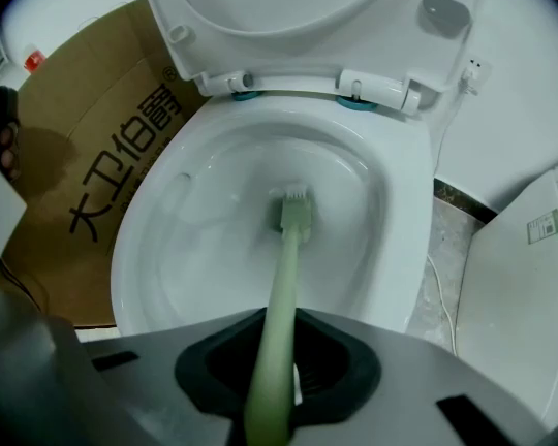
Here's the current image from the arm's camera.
How far are the spot at (311, 133) and the pale green plastic toilet brush at (285, 271) from each other? Give it in cm. Tell me briefly. -> Straight line: 18.0 centimetres.
distance from camera to the spot at (152, 194)? Give it in cm. Tell me briefly. -> Roughly 19.0 centimetres from the viewpoint.
From the camera's point of view, which is nearer: the pale green plastic toilet brush at (285, 271) or the spot at (220, 168)? Answer in a sentence. -> It looks like the pale green plastic toilet brush at (285, 271) is nearer.
